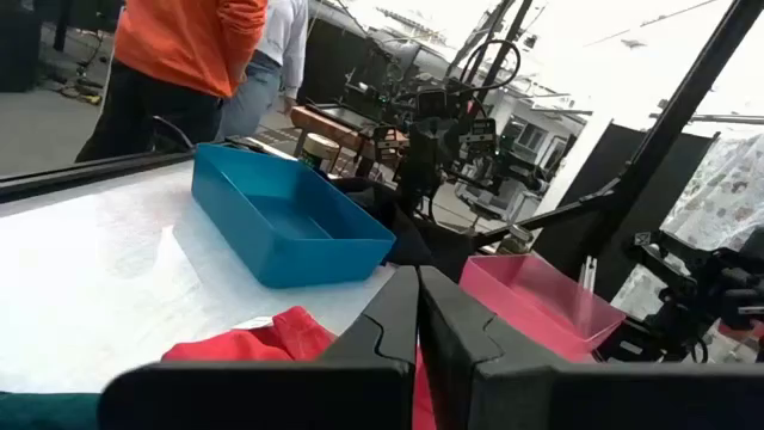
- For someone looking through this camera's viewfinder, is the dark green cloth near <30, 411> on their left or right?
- left
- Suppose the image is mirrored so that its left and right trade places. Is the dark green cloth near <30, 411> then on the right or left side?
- right
